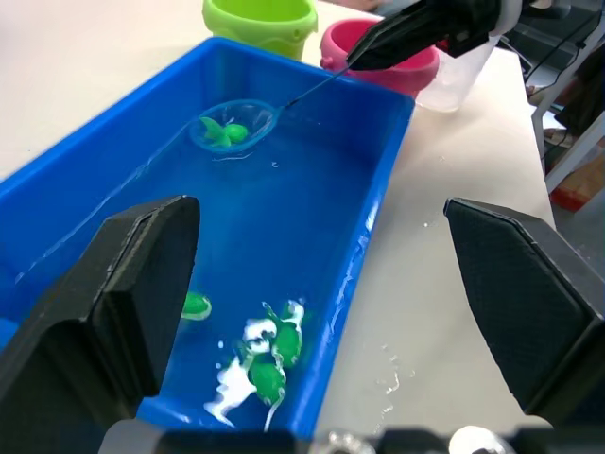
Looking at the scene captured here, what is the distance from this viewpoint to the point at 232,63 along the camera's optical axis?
35.3 cm

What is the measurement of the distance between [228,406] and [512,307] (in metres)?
0.168

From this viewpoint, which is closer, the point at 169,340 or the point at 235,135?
the point at 169,340

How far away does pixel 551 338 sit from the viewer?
0.062 meters

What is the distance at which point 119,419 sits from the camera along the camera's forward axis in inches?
2.66

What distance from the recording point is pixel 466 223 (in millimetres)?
89

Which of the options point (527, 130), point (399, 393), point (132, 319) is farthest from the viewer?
point (527, 130)

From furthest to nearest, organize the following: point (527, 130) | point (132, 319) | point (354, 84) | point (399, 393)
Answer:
point (527, 130), point (354, 84), point (399, 393), point (132, 319)

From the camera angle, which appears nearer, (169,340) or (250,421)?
(169,340)

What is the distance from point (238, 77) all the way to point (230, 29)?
5.0 centimetres

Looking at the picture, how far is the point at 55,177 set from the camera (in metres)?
0.224

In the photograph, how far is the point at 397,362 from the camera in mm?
246

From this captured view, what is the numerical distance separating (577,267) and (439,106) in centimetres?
46.6

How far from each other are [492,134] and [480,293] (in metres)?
0.456

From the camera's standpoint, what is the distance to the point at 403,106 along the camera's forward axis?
1.006 feet

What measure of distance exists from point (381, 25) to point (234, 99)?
16.0 cm

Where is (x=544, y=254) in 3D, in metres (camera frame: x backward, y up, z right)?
(-0.065, -0.005, 0.043)

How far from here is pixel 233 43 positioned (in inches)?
13.57

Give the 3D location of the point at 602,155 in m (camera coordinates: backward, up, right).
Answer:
(-1.095, 0.207, 0.898)

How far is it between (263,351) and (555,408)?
17.0 cm

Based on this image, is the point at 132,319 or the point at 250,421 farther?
the point at 250,421

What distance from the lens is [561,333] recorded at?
0.196 ft

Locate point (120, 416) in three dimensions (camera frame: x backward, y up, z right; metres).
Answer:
(-0.067, -0.035, -0.033)
